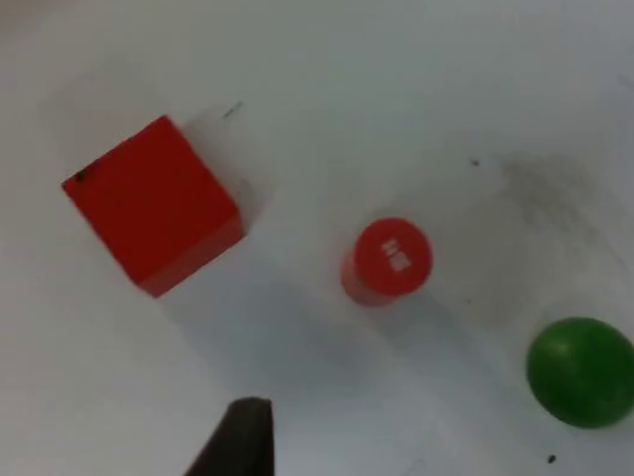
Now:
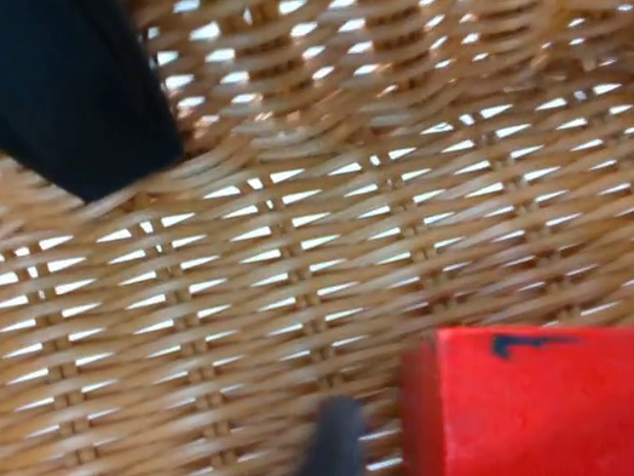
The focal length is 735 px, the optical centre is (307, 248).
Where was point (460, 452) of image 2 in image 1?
moved
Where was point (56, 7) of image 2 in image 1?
out of view
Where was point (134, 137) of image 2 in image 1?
out of view
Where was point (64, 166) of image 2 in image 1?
out of view
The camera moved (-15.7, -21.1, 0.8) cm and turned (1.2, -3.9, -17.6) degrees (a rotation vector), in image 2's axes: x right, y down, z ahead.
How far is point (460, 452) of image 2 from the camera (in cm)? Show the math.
Match in image 1: it moved, so can't triangulate
Depth ≈ 8.4 cm
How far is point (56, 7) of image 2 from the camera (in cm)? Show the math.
Match in image 1: out of view, so can't triangulate
Depth ≈ 9.2 cm
